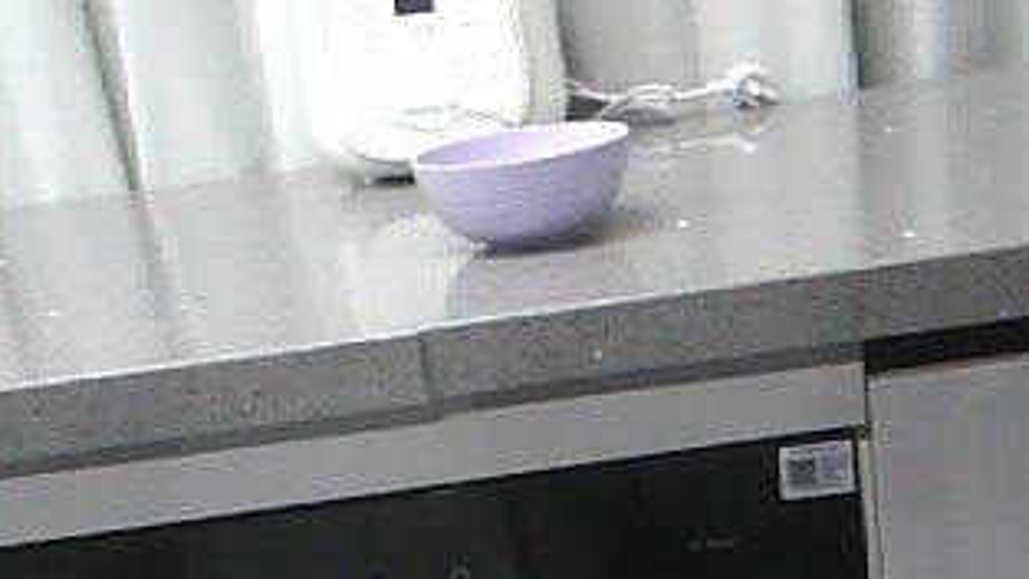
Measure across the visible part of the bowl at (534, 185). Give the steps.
Real span ~ 11.4 cm
Endpoints: (432, 203), (623, 171)
Span in the image = sqrt((623 - 432)**2 + (203 - 171)**2) = 194 px
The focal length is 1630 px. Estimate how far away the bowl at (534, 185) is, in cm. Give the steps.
Depth = focal length * real span / span in the image = 1630 * 11.4 / 194 = 95.8 cm
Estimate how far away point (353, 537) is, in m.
0.882
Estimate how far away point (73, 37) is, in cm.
140.1
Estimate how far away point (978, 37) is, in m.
1.447
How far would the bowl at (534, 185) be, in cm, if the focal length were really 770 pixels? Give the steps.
Depth = focal length * real span / span in the image = 770 * 11.4 / 194 = 45.2 cm
